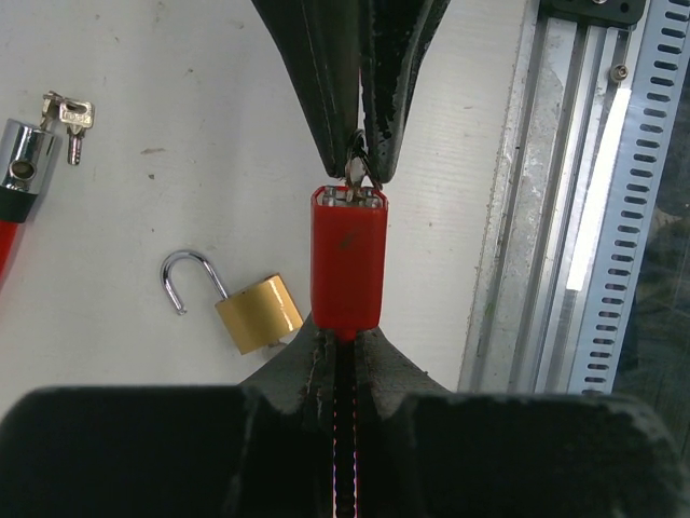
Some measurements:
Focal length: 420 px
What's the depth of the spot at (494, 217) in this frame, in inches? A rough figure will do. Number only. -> 12
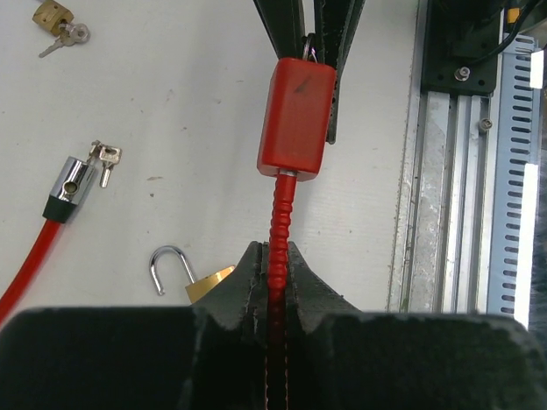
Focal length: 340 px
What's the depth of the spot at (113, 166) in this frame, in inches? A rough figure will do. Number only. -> 13
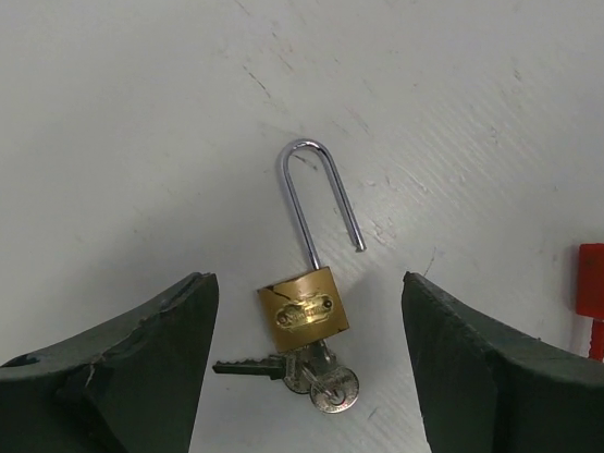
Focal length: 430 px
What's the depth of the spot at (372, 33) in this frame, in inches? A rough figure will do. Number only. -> 7
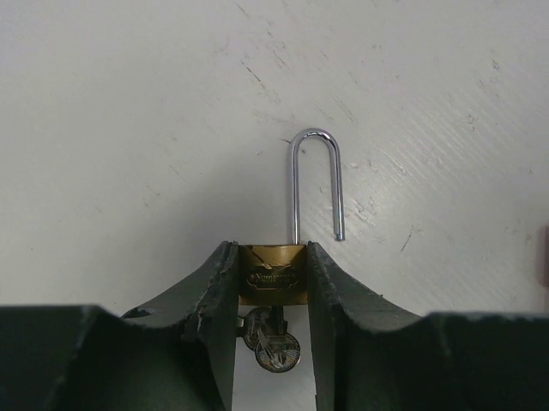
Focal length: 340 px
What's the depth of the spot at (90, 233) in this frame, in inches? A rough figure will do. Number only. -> 6
